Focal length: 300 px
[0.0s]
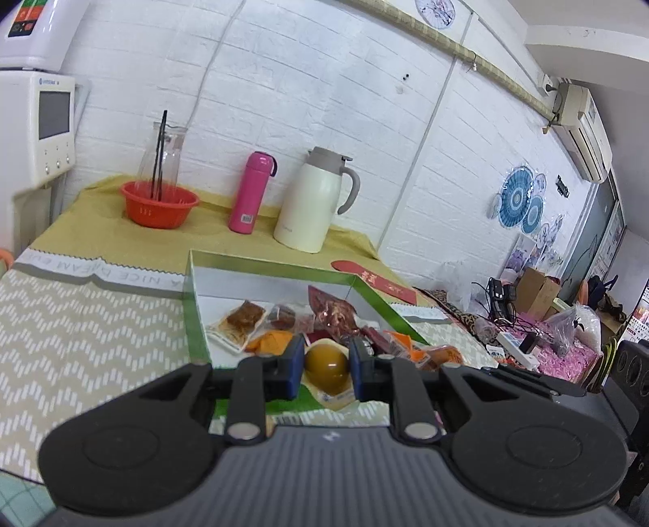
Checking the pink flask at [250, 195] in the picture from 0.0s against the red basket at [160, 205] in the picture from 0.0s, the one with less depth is the red basket.
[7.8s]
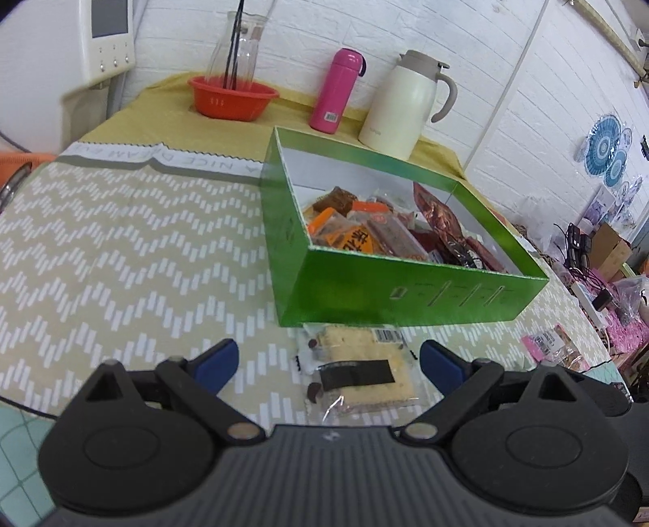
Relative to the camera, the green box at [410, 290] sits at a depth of 201 mm.
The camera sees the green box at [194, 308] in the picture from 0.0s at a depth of 268 mm.
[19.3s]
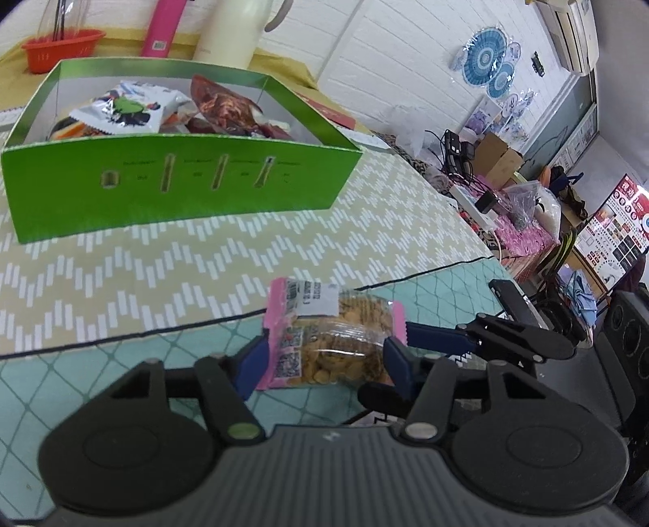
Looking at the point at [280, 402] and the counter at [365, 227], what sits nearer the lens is the point at [280, 402].
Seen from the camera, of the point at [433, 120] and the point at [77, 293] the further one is the point at [433, 120].
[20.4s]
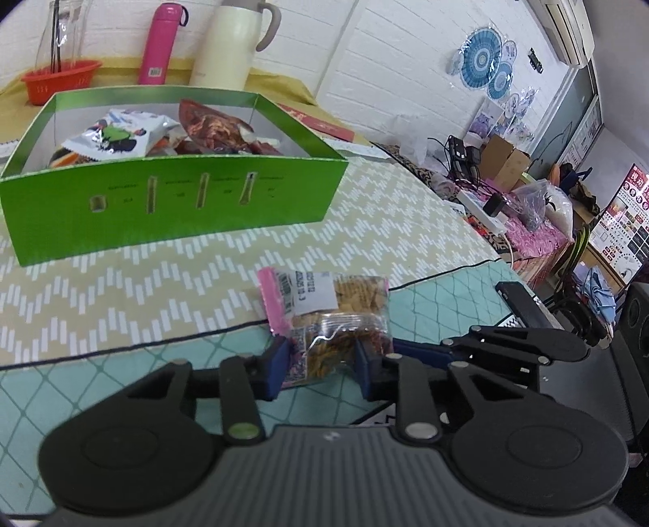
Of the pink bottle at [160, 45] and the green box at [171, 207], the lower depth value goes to the green box.
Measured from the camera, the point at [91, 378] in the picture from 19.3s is 101 mm away.
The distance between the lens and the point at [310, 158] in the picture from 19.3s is 221 mm.
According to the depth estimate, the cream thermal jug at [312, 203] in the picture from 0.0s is 704 mm from the camera.
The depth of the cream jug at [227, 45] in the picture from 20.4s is 458 mm.
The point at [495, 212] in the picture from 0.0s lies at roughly 1181 mm from the camera.
